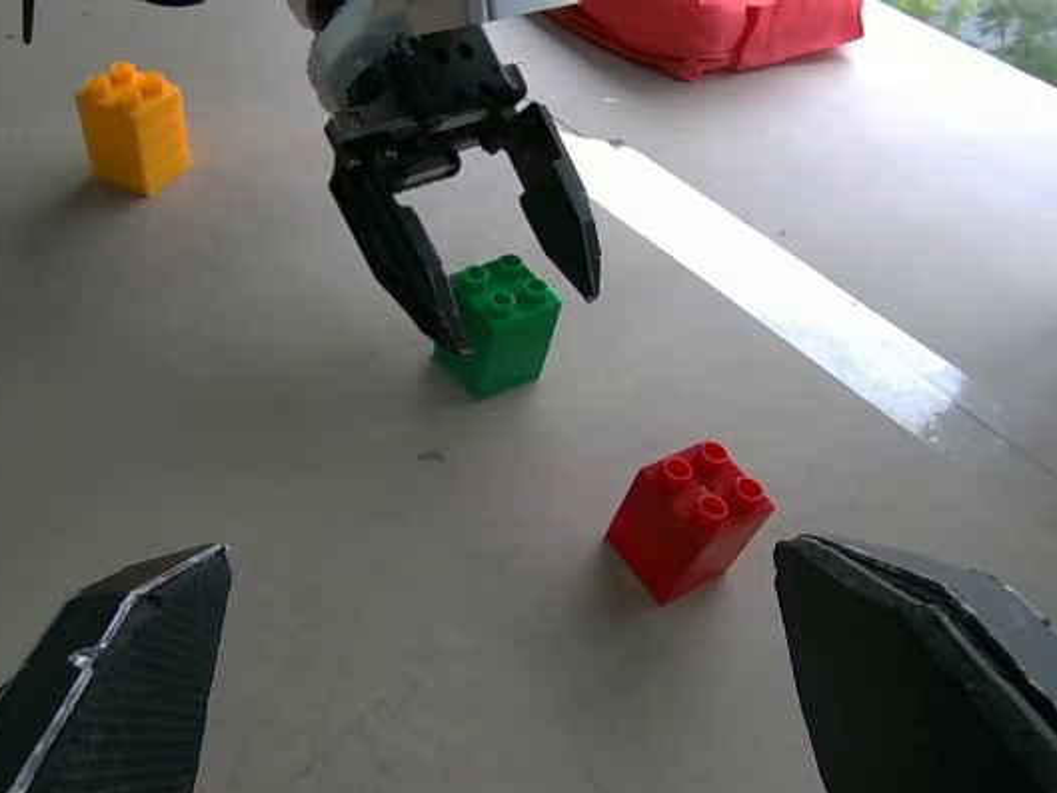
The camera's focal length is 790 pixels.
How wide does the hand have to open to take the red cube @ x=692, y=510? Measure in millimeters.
45 millimeters
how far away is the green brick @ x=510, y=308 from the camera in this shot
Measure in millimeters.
271 millimeters
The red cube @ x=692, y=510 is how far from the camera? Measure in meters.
0.233 meters
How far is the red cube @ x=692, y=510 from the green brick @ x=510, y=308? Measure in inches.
3.7 inches
